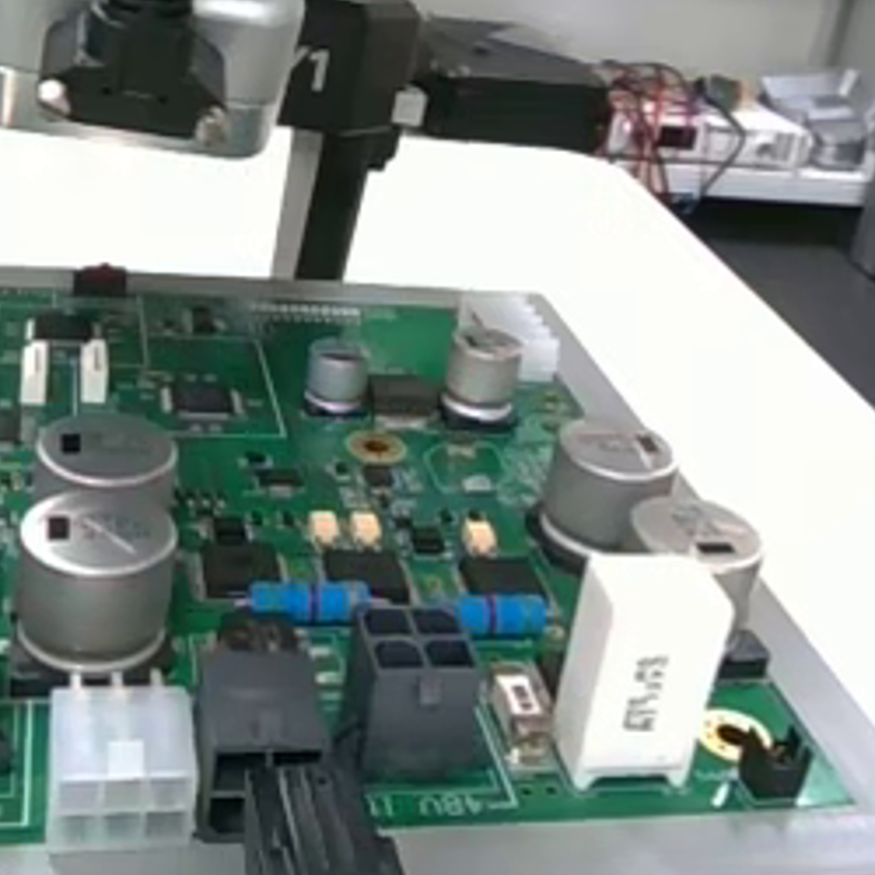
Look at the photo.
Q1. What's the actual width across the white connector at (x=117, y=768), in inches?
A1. 0.6 inches

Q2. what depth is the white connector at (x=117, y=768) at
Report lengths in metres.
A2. 0.137 metres

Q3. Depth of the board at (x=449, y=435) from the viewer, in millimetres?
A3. 231 millimetres

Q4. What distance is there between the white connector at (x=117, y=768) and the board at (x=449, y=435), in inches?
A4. 4.1 inches

